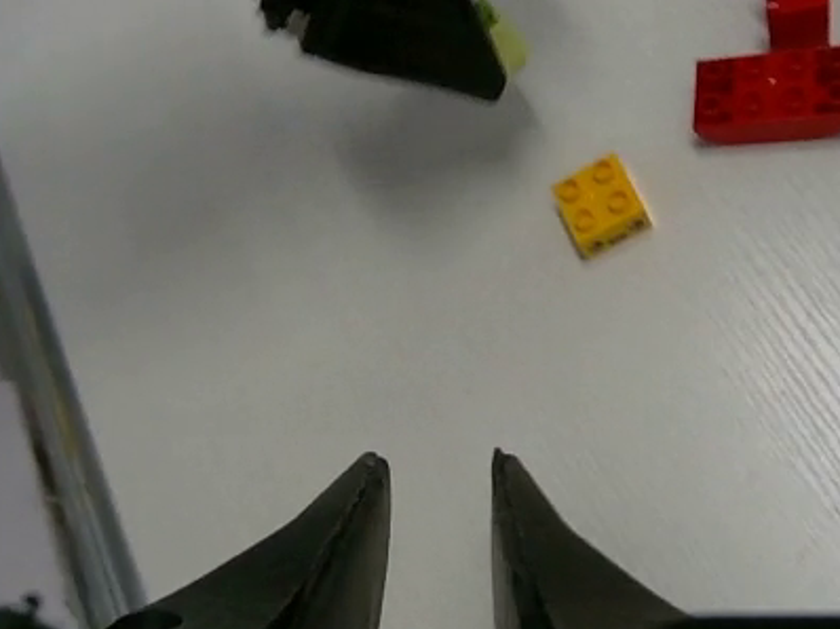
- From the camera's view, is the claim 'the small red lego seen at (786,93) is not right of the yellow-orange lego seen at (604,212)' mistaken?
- Yes
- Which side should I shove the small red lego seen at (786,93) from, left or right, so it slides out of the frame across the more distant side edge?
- Right
